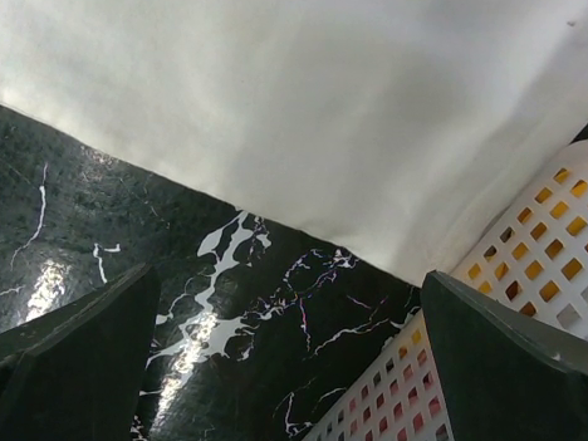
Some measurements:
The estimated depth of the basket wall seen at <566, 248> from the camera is 16.7 centimetres.
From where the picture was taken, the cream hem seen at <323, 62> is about 17.5 centimetres away.
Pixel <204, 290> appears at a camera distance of 22.2 centimetres.
